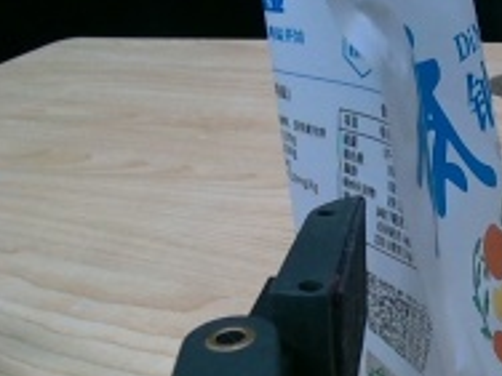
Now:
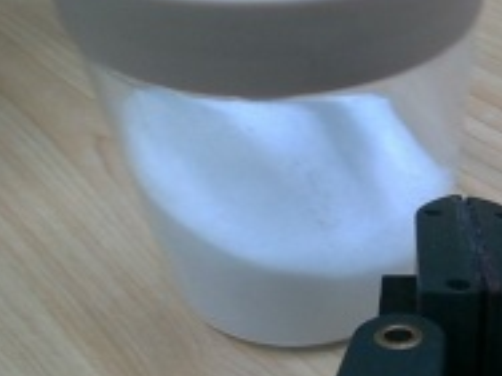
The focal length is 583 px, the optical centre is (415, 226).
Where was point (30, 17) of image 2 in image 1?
out of view
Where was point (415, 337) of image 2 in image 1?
on the gripper
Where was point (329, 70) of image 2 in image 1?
out of view
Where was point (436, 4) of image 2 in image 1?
out of view
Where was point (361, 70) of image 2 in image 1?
out of view
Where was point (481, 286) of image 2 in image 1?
on the gripper
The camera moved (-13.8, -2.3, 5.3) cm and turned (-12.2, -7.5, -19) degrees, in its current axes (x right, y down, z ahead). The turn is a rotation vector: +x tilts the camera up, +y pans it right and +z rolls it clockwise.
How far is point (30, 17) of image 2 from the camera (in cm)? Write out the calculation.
Match in image 1: out of view, so can't triangulate
Depth by eye ≈ 24.8 cm
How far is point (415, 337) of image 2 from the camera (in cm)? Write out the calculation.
Match in image 1: it moves with the camera, so can't triangulate
Depth by eye ≈ 7.4 cm
